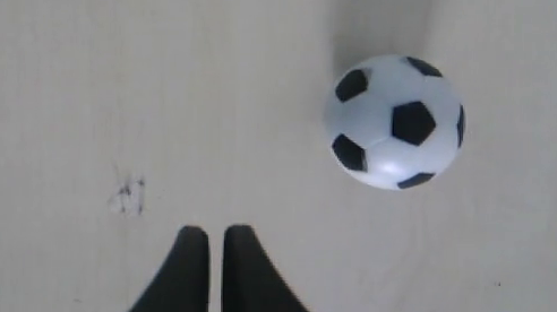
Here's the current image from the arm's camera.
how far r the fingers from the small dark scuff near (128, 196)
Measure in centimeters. 5.7 cm
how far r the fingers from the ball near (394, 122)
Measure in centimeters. 5.4 cm
